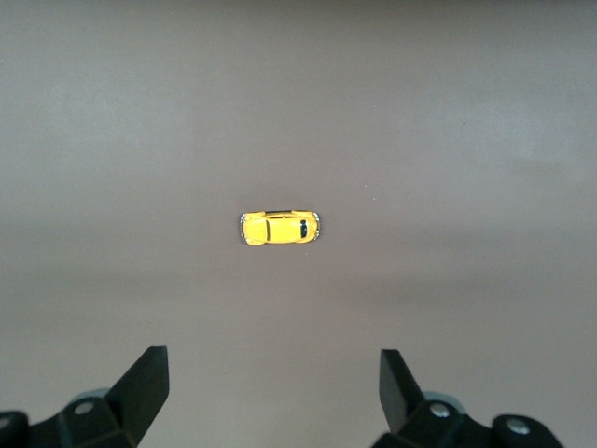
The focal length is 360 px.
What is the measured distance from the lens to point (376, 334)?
0.57m

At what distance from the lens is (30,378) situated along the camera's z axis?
565mm

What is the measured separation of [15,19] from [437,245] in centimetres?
65.8

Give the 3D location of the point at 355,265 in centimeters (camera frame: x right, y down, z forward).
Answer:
(8.3, 6.1, 54.6)

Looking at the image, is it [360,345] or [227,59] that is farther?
[360,345]

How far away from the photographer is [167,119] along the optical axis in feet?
1.64

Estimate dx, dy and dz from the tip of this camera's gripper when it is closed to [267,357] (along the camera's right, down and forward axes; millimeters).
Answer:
(-42, 150, 406)

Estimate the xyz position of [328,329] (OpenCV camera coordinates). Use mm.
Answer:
(44, 162, 564)

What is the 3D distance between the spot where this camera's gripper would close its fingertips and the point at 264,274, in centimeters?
38.5

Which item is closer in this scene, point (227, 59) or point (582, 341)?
point (227, 59)

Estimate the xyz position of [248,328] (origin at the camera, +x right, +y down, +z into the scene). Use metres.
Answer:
(-0.081, 0.159, 0.560)

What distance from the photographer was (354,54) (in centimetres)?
49.2

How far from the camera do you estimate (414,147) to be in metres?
0.52

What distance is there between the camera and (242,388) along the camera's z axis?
57.9 centimetres

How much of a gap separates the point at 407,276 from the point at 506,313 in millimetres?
175

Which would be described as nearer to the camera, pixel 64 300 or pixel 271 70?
pixel 271 70

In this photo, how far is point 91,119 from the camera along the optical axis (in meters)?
0.50

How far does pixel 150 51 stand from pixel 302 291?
39.9 centimetres

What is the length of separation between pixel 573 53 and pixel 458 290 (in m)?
0.37

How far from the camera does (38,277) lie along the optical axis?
1.757 ft

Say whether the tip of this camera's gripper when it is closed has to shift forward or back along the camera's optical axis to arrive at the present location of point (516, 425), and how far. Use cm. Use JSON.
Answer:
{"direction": "back", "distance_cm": 6.8}

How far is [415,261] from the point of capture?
547 mm

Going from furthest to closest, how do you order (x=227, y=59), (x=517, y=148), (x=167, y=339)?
1. (x=167, y=339)
2. (x=517, y=148)
3. (x=227, y=59)

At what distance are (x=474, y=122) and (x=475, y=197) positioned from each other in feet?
0.35

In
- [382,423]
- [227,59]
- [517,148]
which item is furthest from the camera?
[382,423]

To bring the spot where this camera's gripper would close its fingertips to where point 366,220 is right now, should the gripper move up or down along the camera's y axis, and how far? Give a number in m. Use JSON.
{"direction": "up", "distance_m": 0.067}

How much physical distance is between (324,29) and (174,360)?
21.14 inches
